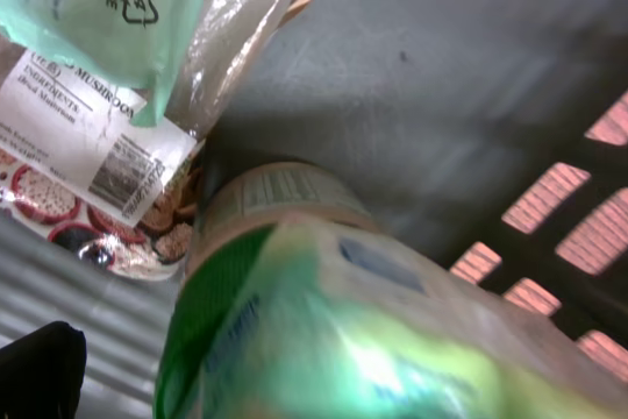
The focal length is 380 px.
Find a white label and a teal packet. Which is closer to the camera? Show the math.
White label: pixel (62, 114), depth ~ 10.0 cm
Teal packet: pixel (123, 38), depth ~ 7.8 cm
Depths: 7.8 < 10.0
Closer to the camera: teal packet
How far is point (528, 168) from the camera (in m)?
0.137
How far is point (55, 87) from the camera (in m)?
0.098
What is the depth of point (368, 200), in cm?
15.0
